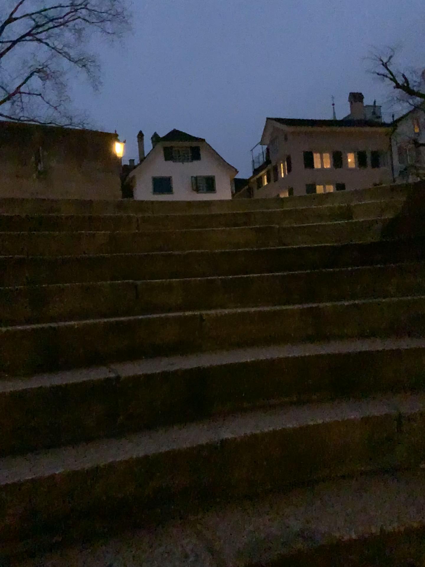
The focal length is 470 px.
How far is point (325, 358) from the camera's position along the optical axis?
184cm

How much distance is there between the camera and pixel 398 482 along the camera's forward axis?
4.58 ft

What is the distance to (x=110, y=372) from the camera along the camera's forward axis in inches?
63.7

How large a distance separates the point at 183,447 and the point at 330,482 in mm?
462

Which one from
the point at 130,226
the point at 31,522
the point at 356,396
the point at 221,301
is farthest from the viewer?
the point at 130,226

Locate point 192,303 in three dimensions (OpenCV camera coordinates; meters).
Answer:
(-0.09, 0.13, 2.32)

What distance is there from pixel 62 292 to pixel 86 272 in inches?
9.9

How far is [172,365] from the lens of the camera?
5.60 ft

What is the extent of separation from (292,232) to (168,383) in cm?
187

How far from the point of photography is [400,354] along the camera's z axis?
1902mm

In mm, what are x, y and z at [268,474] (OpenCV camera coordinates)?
(169, 591, 1415)

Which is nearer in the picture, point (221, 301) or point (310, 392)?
point (310, 392)

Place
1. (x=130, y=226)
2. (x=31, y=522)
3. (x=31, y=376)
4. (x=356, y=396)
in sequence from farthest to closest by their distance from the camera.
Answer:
(x=130, y=226), (x=356, y=396), (x=31, y=376), (x=31, y=522)

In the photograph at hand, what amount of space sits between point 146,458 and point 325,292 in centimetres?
147

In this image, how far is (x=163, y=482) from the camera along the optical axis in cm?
130

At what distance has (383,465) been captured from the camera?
148 cm

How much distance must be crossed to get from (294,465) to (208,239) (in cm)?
184

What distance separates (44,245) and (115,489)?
1784 millimetres

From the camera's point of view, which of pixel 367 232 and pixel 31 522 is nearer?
pixel 31 522

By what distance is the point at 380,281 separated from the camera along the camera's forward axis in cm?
252

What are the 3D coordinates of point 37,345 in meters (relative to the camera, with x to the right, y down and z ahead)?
(-0.68, 0.27, 1.83)

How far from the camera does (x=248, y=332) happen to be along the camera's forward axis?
211cm

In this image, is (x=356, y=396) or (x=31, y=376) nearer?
(x=31, y=376)
